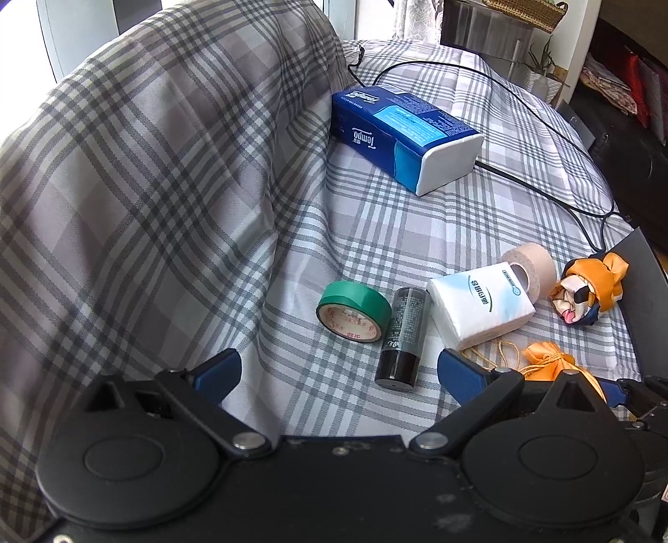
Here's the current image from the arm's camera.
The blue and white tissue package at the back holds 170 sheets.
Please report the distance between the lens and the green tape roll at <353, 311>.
19.0 cm.
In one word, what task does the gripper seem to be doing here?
Picking
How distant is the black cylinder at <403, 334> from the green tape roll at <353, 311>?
3.7 cm.
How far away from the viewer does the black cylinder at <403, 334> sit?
19.7 cm.
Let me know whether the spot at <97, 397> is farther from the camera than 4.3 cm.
Yes.
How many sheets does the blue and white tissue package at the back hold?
170 sheets
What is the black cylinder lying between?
It is between the green tape roll and the white tissue pack.
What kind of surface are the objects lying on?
They are lying on a plaid cloth in grey, white and dark tones.
